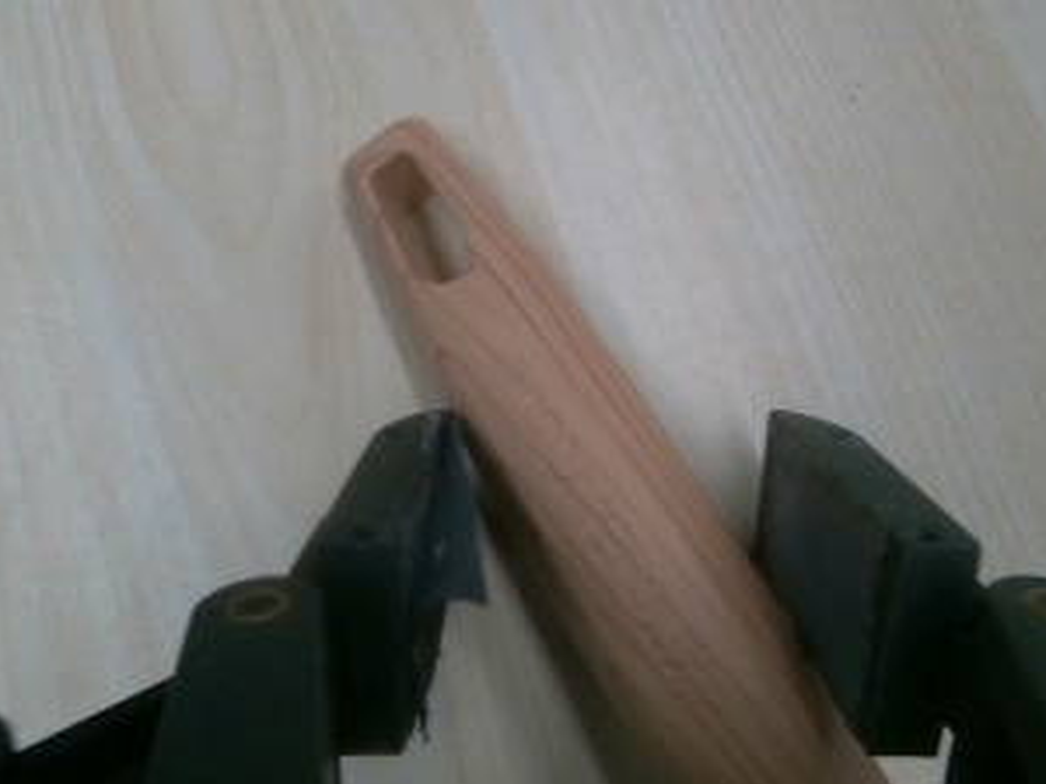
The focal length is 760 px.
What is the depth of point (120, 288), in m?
0.12
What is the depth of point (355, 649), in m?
0.07
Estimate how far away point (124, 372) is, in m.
0.12
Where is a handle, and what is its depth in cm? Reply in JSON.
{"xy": [666, 603], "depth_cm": 9.3}
